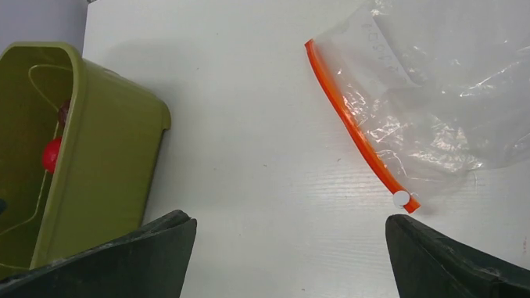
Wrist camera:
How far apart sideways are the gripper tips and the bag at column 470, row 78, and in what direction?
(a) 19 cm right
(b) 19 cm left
a
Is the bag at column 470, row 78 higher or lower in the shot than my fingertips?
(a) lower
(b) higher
b
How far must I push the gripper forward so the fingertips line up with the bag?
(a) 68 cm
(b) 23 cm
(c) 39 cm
b
